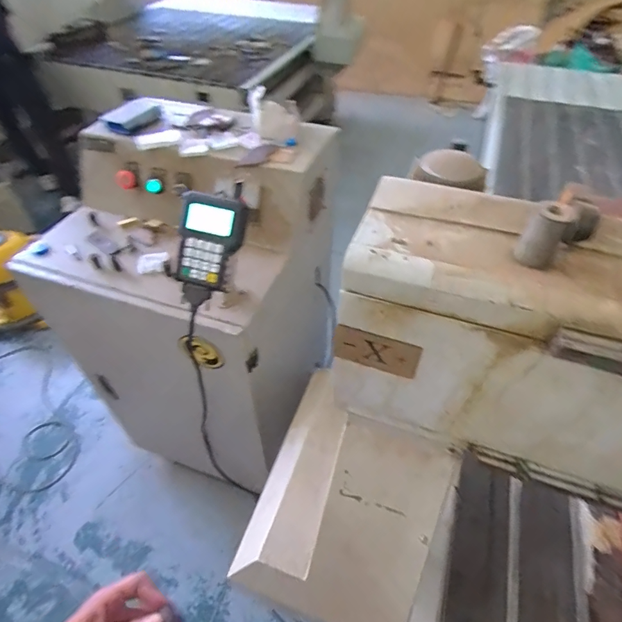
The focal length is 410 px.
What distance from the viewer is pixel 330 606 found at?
1.890ft

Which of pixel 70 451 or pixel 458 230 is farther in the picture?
pixel 70 451

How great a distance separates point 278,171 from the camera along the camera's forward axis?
2.745ft

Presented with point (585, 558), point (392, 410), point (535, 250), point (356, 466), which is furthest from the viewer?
point (585, 558)

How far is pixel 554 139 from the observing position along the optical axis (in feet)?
5.35

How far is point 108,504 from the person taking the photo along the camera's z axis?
1.42 m

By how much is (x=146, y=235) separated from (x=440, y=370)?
0.74m

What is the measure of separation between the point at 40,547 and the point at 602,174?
2.33 meters

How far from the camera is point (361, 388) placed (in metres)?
0.45

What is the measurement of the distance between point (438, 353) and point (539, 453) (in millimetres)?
166

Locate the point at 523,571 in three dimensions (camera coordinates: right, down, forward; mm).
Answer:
(342, 418, 653)

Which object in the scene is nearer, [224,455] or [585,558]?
[585,558]

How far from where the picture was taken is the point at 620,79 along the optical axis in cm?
216.7

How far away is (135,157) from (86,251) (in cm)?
23.8

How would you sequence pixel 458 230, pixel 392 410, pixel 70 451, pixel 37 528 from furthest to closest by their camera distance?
1. pixel 70 451
2. pixel 37 528
3. pixel 392 410
4. pixel 458 230

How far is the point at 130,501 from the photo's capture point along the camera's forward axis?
1417 millimetres

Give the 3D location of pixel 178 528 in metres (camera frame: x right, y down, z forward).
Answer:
(-0.441, 0.722, 1.350)

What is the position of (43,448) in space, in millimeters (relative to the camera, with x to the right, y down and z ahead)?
(-1021, 525, 1547)

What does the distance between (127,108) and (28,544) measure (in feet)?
4.59

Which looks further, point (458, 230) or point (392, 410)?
point (392, 410)

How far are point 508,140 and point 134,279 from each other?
5.136ft

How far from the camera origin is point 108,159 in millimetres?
969

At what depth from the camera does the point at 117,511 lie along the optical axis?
1400 mm
